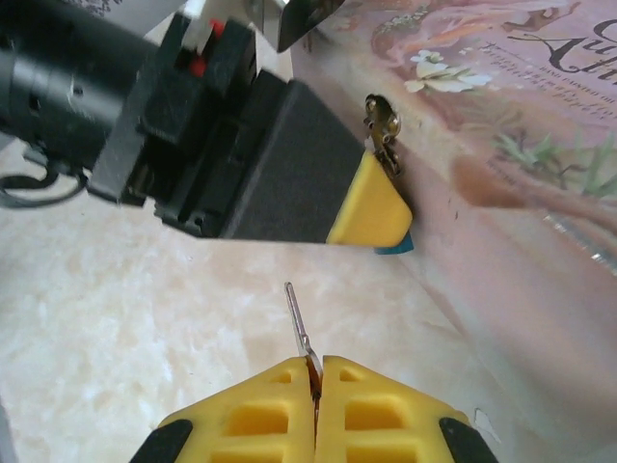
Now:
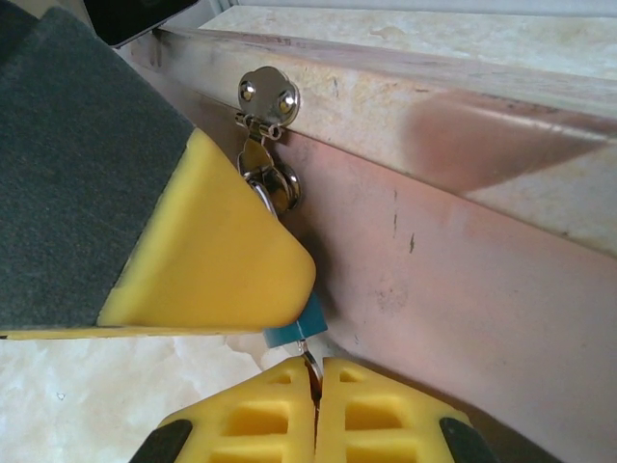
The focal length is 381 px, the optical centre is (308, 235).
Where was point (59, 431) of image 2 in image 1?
[194, 280]
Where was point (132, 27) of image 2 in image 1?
out of view
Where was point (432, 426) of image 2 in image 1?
on the gripper
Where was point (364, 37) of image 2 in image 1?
out of view
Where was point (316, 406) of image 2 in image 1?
on the gripper
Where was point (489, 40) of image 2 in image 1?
out of view
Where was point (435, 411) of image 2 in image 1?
on the gripper
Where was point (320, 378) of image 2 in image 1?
on the gripper
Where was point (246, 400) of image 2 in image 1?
on the gripper
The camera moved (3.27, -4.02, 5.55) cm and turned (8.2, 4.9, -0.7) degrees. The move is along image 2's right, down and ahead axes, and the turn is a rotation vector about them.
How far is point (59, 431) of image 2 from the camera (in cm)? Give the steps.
Same point in image 1: (194, 280)
Lens distortion: small
Without the rotation = (194, 280) rotated by (-8.2, -4.9, 0.7) degrees = (153, 337)
Disparity in x = 153 - 59 = 94 px
Pixels from centre = 153 - 308 = -155 px
Depth = (focal length * move right - pixels from centre * move ahead) / disparity = (381 * 3.27 - (-155) * 5.55) / 94 = (1245.87 - (-860.25)) / 94 = 2106.12 / 94 = 22.4 cm
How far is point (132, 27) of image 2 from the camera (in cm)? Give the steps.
Same point in image 1: out of view, so can't triangulate
Depth by eye ≈ 11.7 cm
